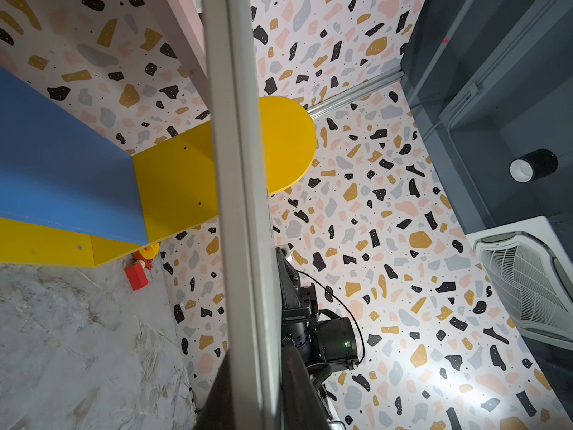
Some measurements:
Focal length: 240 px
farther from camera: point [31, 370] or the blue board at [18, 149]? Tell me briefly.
Point [31, 370], I'd say.
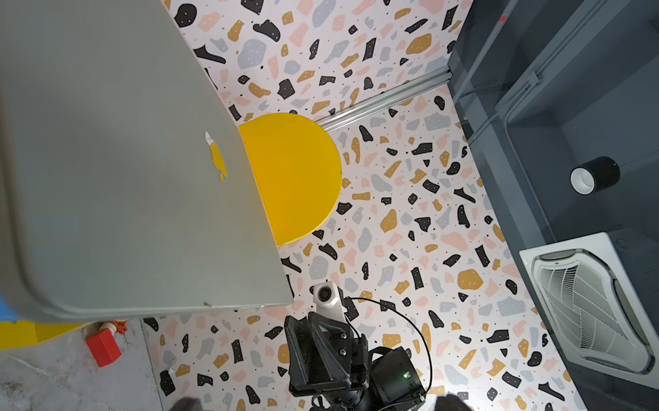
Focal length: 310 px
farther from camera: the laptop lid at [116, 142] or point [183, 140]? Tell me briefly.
Point [183, 140], I'd say.
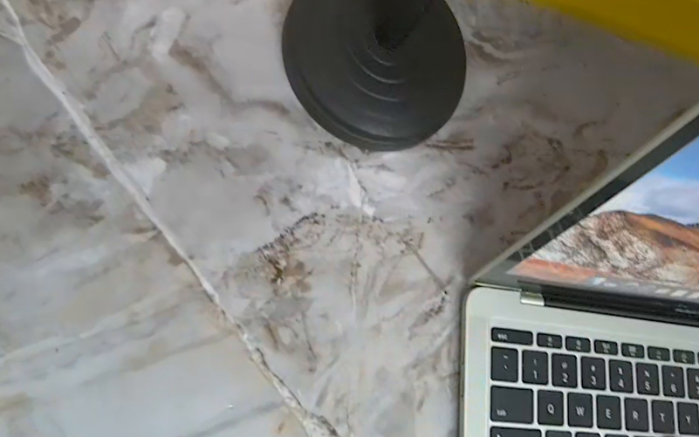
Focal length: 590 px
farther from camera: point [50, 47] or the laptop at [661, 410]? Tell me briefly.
The laptop at [661, 410], I'd say.
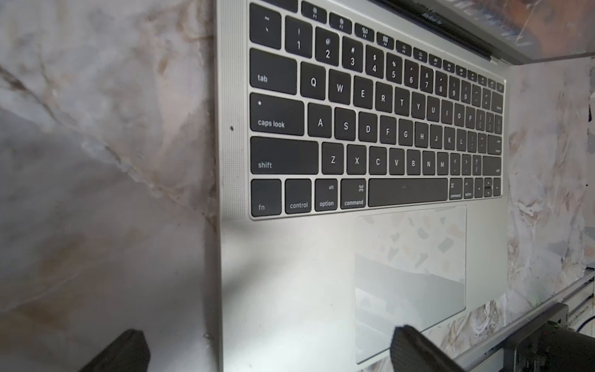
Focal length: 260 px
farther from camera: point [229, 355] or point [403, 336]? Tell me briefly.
Point [229, 355], I'd say.
